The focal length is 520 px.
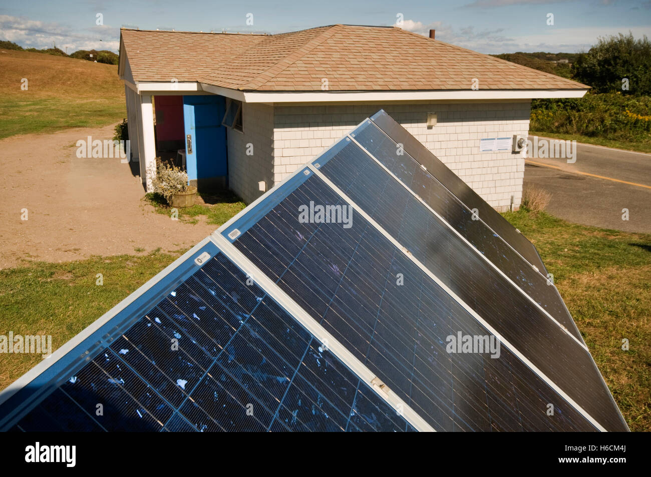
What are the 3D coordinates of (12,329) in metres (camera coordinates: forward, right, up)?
(6.95, -4.22, -1.23)

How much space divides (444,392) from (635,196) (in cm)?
1717

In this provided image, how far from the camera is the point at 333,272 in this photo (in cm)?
276

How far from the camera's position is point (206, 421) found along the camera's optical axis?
174 cm

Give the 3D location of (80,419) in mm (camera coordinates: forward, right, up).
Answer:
(1559, -740, -547)

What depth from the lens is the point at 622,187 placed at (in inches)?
701

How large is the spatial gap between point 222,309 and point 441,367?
1154mm

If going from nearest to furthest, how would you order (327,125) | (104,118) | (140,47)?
(327,125), (140,47), (104,118)

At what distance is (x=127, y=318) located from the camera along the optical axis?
1.87m

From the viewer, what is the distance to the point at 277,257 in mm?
2568

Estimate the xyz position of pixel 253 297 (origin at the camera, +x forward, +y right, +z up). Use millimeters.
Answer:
(2213, -311, -254)

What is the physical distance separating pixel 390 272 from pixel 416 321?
38cm

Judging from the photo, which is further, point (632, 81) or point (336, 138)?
point (632, 81)

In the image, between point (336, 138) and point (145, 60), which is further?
point (145, 60)

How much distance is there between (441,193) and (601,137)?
2855 cm

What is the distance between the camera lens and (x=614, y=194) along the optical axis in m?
16.9

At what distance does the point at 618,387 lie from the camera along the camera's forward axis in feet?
20.2

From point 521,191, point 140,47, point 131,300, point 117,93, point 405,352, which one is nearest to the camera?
point 131,300

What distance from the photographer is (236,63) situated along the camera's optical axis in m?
15.7

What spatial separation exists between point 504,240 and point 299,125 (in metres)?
7.32

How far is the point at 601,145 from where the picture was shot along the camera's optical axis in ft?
90.5

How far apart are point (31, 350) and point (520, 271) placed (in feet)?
19.3

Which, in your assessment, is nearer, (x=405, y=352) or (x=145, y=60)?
(x=405, y=352)
